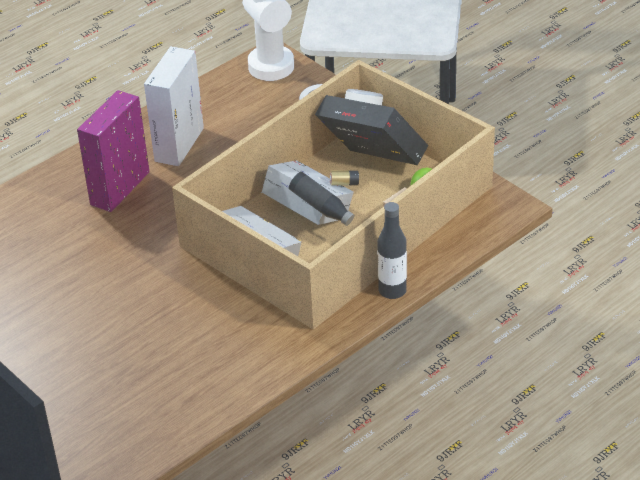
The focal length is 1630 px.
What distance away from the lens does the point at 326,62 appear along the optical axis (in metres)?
5.065

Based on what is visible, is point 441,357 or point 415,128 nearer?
point 415,128

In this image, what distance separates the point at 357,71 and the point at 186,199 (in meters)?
0.582

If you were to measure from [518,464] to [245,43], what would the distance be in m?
1.971

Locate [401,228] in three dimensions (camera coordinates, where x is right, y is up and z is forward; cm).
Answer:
(17.3, 2.4, 347.5)

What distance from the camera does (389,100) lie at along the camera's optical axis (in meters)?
3.776

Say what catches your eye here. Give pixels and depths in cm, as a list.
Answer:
- bottle (320, 198): 349.0 cm

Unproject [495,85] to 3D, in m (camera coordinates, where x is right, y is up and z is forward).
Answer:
(0.555, 0.489, 5.163)

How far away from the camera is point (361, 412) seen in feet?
13.630

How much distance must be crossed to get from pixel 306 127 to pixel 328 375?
803mm

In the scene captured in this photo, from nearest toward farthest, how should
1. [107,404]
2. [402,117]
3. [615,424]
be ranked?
[107,404], [402,117], [615,424]

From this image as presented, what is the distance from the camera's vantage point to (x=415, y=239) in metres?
3.542

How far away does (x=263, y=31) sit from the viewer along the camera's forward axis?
396.4 centimetres

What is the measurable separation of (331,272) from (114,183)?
2.013ft

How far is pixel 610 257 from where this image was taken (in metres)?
4.549

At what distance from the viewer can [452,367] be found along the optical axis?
4.259m

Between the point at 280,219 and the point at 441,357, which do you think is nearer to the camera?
the point at 280,219

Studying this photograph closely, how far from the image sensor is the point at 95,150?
3.576 meters
